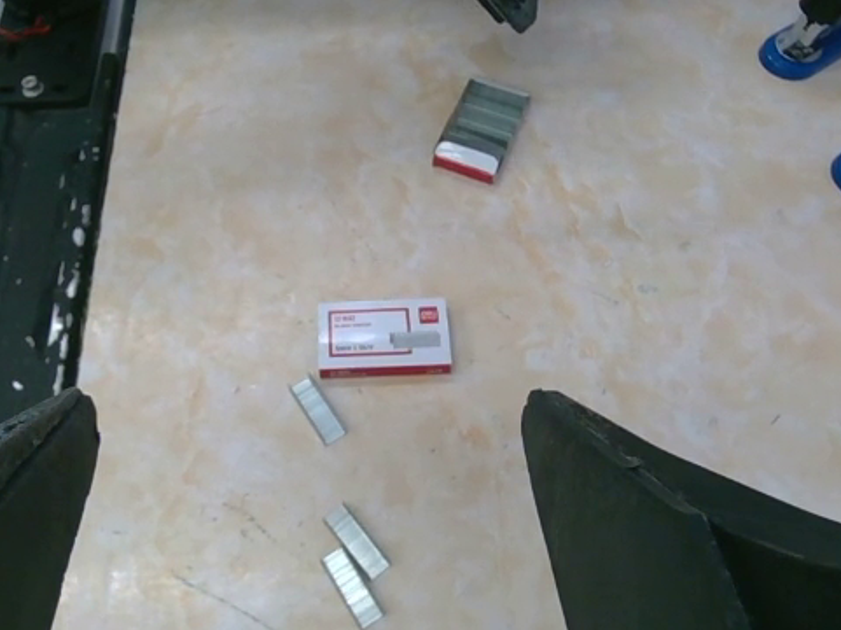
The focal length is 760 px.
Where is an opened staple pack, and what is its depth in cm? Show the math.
Position in the image: (479, 128)
Opposite edges: (451, 117), (510, 142)
Size in pixels = sqrt((510 - 451)^2 + (142 - 117)^2) = 64 px
True size: about 3.9 cm
Distance = focal length * true size / size in pixels = 760 * 3.9 / 64 = 46.3 cm
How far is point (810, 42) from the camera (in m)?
0.467
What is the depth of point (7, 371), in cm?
40.4
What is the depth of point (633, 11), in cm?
51.2
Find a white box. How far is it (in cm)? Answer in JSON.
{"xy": [387, 340], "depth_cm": 39.4}
